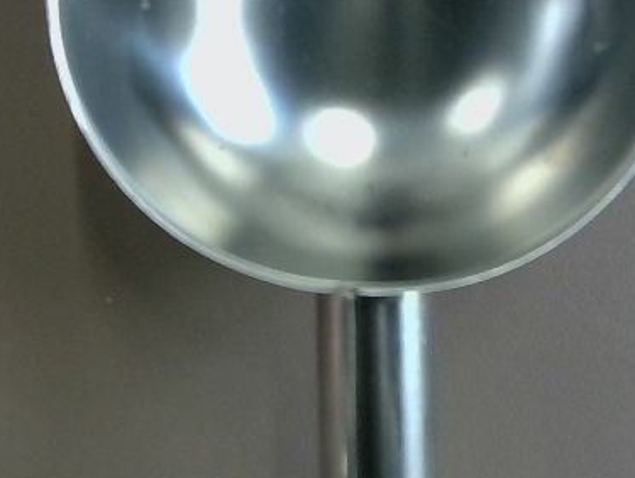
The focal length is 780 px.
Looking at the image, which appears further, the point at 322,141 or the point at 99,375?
the point at 99,375

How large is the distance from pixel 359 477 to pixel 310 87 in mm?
65

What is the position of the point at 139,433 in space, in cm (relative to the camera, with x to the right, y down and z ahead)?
(-3.9, 4.2, 17.4)

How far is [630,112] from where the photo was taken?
123 millimetres

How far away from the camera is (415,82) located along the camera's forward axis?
0.14 metres

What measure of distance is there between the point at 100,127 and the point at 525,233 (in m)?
0.07

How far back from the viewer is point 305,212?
12.8 cm

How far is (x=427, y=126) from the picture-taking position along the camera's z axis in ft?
0.44

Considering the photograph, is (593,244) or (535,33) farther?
(593,244)

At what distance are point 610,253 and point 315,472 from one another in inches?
3.12

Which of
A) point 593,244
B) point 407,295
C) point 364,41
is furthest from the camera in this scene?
point 593,244

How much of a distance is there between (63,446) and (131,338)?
0.03 m

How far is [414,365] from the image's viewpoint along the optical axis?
11.5 centimetres

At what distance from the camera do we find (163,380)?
0.17 m

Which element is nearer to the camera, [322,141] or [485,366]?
[322,141]

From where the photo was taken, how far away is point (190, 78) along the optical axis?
130 millimetres

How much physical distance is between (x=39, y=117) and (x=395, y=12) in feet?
0.25

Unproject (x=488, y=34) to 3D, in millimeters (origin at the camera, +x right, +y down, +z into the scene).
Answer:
(30, -36, 135)

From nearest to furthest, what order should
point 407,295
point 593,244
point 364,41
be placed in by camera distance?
point 407,295
point 364,41
point 593,244

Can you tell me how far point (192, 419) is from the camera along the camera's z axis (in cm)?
17.4

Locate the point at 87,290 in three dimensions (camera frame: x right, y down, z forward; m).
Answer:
(-0.049, 0.011, 0.168)

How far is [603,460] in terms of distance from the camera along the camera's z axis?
17.7 centimetres
